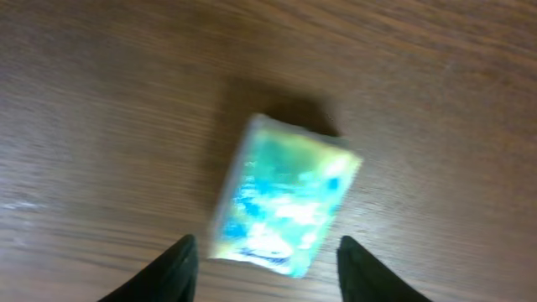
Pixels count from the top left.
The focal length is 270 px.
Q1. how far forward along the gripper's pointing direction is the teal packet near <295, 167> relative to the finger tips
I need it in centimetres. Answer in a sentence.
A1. Looking down the gripper's axis, the fingertips are behind the teal packet near <295, 167> by 2.9 centimetres.

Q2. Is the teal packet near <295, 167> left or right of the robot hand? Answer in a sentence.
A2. In this image, the teal packet near <295, 167> sits on the gripper's right.

